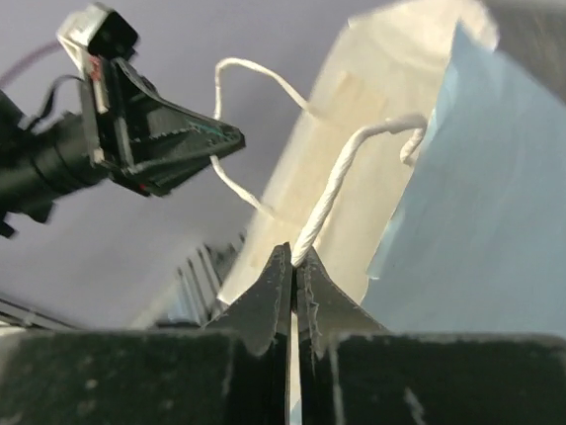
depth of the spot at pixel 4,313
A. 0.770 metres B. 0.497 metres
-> A
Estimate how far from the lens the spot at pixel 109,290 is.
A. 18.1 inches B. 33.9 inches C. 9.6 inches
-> B
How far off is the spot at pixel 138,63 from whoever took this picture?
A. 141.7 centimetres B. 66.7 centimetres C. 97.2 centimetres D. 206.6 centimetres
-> B
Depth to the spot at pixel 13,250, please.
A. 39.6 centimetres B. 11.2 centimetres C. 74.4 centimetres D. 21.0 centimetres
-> C
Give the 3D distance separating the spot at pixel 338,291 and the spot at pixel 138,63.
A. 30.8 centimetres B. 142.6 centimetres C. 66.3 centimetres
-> C
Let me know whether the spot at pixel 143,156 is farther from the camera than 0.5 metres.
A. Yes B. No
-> B
